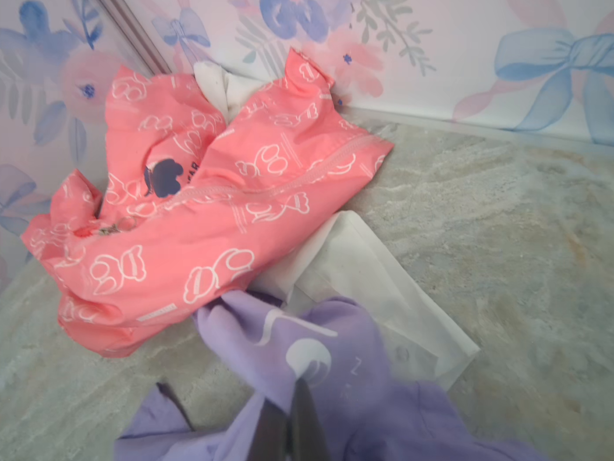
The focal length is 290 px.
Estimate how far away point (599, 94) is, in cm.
28.1
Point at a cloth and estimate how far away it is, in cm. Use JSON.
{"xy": [176, 243], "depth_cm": 28.1}
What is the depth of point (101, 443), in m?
0.32
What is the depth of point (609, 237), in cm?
25.6
